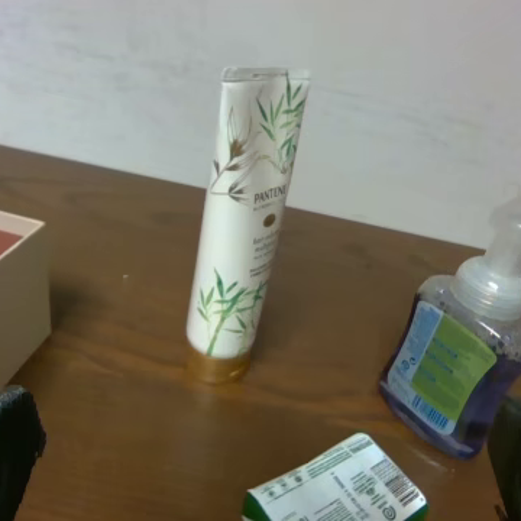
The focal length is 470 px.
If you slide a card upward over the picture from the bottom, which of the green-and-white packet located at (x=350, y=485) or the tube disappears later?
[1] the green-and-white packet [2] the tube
[2] the tube
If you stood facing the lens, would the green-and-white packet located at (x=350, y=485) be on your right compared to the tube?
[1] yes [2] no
[2] no
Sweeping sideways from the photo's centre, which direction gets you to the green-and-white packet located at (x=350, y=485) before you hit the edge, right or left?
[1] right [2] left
[1] right
